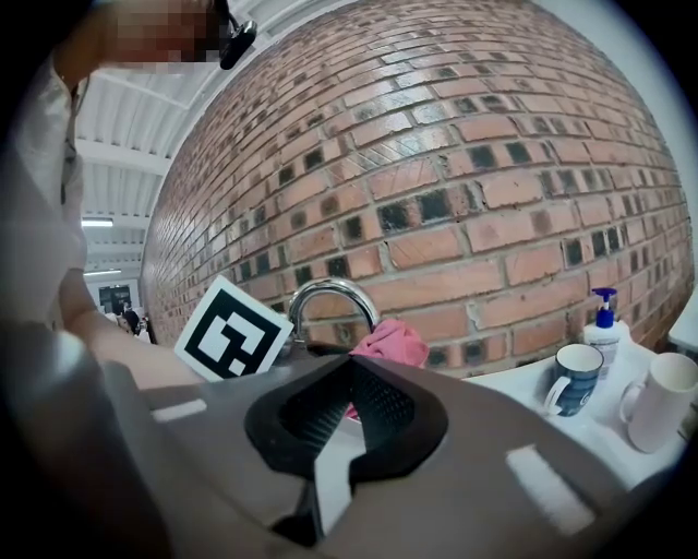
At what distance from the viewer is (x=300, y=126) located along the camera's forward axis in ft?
1.019

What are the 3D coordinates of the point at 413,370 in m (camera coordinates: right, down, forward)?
(0.031, 0.046, 0.072)

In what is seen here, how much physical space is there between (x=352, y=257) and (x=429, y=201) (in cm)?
15.5

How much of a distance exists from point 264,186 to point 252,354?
41.7 centimetres

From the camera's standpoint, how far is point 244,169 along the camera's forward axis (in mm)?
392

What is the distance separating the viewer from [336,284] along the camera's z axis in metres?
0.207

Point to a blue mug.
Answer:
(572,378)

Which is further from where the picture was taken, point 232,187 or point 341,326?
point 232,187

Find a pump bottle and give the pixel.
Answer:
(602, 324)

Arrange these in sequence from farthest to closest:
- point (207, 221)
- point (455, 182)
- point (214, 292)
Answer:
point (207, 221), point (455, 182), point (214, 292)

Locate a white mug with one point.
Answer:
(661, 403)

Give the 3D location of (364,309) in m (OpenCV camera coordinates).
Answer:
(0.017, 0.041, 0.200)

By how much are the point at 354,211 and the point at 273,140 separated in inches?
13.37

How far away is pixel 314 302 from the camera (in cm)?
32.1

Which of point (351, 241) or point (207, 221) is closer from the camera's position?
point (351, 241)

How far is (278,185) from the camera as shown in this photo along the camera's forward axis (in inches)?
13.40

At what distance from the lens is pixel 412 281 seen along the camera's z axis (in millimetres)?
249

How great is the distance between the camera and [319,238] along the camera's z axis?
0.307 m

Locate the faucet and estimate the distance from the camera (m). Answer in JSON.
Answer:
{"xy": [329, 285], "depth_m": 0.208}

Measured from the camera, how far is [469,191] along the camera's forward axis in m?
0.204

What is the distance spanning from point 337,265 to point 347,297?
0.339 ft
